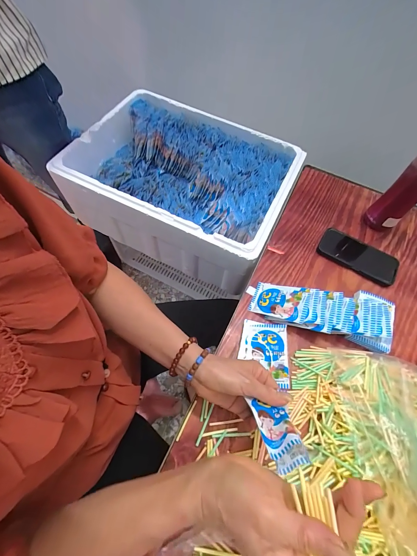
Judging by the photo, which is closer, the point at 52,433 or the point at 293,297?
the point at 52,433

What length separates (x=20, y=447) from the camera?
188 mm

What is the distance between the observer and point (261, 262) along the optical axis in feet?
1.76

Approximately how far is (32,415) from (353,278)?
0.57 metres

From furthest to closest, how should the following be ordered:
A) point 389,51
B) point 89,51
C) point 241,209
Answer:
point 89,51 → point 241,209 → point 389,51

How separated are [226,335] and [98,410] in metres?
0.24

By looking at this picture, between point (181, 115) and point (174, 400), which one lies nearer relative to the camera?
point (181, 115)

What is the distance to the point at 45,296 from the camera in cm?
21.2

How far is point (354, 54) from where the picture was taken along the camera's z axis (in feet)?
1.27

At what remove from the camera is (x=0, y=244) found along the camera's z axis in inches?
7.26

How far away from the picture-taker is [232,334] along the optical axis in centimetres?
45.5

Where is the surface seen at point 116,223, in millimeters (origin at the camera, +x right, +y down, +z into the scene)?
(-256, -150, 677)

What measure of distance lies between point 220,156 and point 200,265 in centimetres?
33.3

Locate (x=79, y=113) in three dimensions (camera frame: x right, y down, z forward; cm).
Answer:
(-55.1, -70.1, 103.8)

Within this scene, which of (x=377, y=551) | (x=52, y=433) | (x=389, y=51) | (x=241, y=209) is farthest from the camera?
(x=241, y=209)

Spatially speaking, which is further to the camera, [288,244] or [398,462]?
[288,244]

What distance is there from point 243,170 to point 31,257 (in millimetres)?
613

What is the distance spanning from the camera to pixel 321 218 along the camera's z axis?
0.61 metres

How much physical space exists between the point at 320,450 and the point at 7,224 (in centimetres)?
47.4

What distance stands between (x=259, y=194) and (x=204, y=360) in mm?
486

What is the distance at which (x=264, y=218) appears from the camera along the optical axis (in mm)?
566

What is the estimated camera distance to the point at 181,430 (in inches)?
14.79

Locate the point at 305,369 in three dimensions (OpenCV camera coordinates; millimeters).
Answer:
(170, 161, 426)
